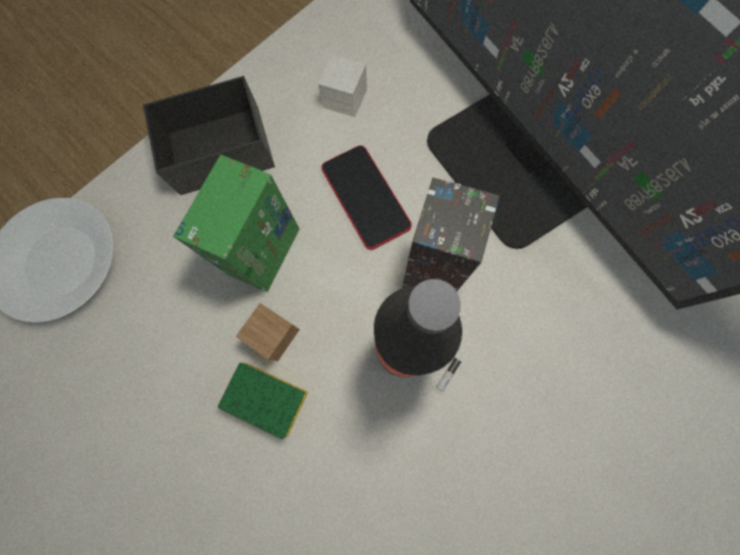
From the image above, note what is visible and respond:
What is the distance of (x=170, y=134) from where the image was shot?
2.014 ft

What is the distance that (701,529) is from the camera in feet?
1.543

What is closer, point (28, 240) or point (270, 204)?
point (270, 204)

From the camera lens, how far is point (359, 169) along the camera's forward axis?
0.585 meters

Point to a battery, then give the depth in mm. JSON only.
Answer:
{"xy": [449, 374], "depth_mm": 509}

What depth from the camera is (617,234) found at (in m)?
0.474

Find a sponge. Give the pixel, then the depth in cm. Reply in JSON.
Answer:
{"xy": [263, 400], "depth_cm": 49.2}

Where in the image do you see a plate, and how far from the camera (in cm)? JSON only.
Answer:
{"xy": [48, 260], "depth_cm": 56.8}

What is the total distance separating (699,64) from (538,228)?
0.270 m

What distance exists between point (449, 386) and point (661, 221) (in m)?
0.291

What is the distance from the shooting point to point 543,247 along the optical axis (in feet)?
1.828

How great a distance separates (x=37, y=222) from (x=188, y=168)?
244 mm

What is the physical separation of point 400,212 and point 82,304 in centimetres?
43.9

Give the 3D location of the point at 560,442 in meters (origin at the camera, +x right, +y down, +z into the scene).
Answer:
(0.229, 0.198, 0.496)

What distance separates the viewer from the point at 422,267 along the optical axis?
1.415ft

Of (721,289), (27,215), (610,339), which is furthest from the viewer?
(27,215)

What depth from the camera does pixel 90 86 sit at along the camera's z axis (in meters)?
1.409

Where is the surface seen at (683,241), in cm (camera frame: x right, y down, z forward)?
(30.5, -3.5, 39.9)

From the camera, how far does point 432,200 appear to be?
0.378 metres

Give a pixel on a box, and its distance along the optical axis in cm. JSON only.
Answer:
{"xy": [240, 224], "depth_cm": 40.8}
